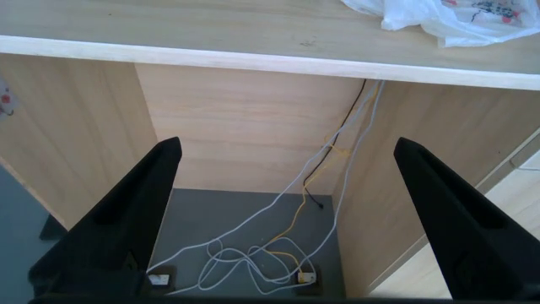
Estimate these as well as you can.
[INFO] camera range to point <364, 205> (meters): 0.942
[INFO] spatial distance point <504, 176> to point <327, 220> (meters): 0.855
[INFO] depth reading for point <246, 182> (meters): 1.259
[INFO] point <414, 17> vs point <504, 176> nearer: point <414, 17>
